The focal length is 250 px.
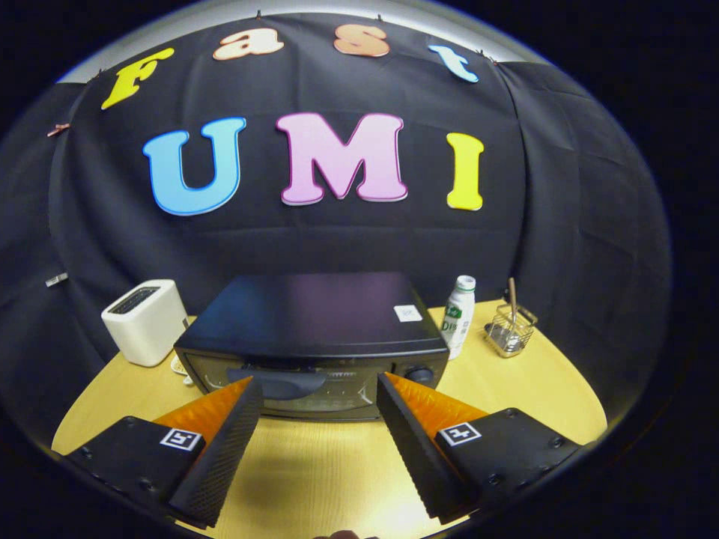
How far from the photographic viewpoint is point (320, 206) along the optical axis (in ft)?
2.257

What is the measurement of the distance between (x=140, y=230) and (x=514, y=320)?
1.097 meters

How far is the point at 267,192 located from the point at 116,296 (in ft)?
2.234

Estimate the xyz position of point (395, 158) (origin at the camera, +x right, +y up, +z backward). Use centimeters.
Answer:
(12.4, 39.1, -68.2)

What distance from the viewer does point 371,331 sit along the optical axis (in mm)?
271

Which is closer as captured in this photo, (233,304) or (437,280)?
(233,304)

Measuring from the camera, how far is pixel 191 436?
0.053m

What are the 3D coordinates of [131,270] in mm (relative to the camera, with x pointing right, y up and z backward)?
(-766, 7, -566)

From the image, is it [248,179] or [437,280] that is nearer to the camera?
[248,179]

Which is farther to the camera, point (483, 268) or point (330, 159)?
point (483, 268)

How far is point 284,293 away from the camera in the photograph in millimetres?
355

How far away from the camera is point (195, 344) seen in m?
0.224

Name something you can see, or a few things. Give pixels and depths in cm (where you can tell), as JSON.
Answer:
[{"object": "dark handle", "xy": [277, 382]}, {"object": "white toaster", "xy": [146, 320], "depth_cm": 36.6}, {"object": "green label", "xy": [457, 314], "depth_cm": 40.2}, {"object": "small wire basket", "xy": [509, 329]}, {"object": "round wooden table", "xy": [314, 471]}, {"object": "black toaster oven", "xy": [314, 314], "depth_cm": 30.1}]

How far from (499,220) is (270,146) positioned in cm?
87.1

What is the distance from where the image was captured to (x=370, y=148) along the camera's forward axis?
2.147 feet

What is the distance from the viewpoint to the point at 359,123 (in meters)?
0.615

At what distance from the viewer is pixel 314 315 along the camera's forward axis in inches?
11.77

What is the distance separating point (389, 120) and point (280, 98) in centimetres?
34.1
